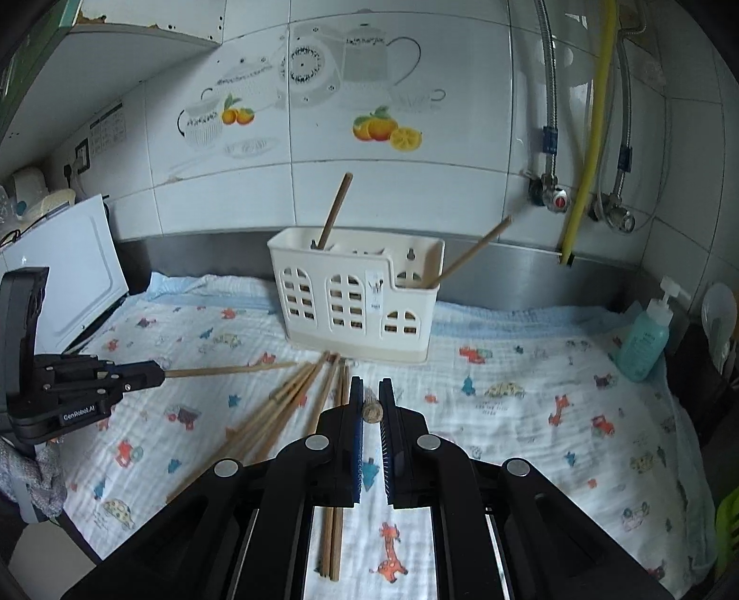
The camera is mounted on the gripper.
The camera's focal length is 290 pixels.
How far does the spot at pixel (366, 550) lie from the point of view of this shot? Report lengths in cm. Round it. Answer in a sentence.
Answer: The estimated depth of the spot at pixel (366, 550) from the camera is 17cm.
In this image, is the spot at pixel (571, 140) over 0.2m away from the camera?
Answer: Yes
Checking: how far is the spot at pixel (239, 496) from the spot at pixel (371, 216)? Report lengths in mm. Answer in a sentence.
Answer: Going straight from the spot at pixel (239, 496) to the spot at pixel (371, 216) covers 428mm.
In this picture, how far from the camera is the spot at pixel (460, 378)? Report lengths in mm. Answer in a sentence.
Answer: The spot at pixel (460, 378) is at a depth of 329mm.
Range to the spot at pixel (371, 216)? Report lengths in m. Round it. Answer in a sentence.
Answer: The spot at pixel (371, 216) has a depth from the camera of 0.44m.
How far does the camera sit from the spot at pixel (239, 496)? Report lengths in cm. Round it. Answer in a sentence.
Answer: Relative to the camera, the spot at pixel (239, 496) sits at a depth of 6cm.
